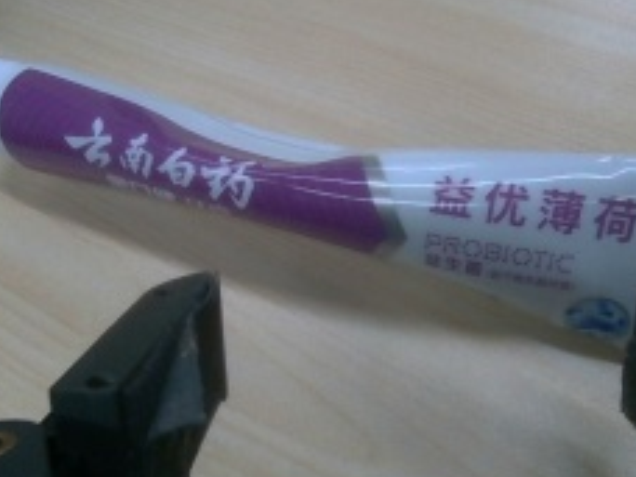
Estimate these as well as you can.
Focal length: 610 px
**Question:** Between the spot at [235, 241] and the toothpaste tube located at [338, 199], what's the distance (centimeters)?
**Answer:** ~4.7 centimeters

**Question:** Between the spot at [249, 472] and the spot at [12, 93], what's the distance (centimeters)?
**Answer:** ~11.2 centimeters

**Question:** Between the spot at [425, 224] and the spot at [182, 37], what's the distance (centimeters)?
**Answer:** ~12.8 centimeters

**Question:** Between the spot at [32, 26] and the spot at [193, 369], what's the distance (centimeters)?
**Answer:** ~19.0 centimeters

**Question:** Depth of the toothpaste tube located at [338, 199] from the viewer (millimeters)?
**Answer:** About 125 millimeters from the camera.

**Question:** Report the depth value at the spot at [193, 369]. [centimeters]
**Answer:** Maybe 8.6 centimeters.

